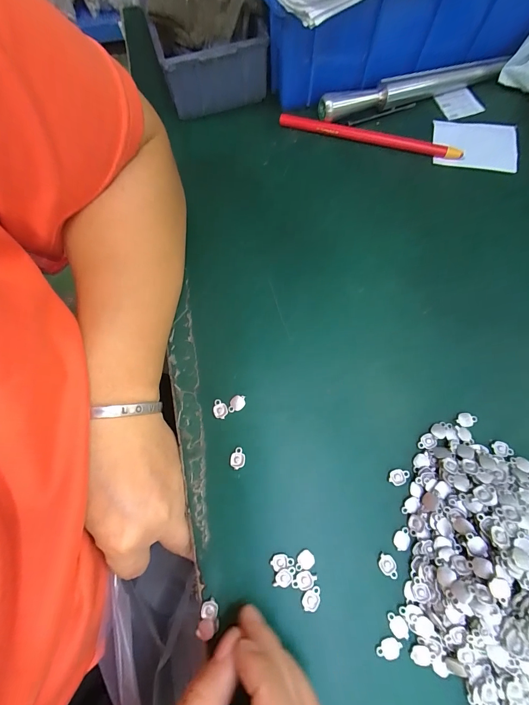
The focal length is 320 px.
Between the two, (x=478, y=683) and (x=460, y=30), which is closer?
(x=478, y=683)

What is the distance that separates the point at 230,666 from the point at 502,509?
17.0 cm

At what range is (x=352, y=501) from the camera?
20.9cm

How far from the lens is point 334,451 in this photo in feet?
0.717

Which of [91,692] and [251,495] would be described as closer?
[251,495]

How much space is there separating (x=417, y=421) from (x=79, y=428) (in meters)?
0.217

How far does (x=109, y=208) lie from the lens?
19.7cm

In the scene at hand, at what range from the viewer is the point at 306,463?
0.217 m

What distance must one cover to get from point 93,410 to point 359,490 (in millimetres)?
174

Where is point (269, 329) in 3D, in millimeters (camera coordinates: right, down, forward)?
(4, -18, 249)

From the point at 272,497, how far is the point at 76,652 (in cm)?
14.5

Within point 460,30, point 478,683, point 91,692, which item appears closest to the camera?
point 478,683

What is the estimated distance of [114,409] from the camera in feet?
0.612

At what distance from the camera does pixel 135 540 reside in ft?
0.584

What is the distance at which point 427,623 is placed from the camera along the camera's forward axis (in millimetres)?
184

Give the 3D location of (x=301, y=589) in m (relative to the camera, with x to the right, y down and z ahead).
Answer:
(0.023, 0.144, 0.193)

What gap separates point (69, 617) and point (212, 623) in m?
0.079

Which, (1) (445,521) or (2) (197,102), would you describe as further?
(2) (197,102)

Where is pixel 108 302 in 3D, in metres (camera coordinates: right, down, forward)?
(-0.097, -0.031, 0.197)

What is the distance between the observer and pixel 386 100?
0.301m

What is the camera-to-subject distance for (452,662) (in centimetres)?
17.7

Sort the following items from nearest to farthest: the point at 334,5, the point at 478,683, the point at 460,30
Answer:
the point at 478,683 < the point at 334,5 < the point at 460,30

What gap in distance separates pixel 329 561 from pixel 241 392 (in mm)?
120
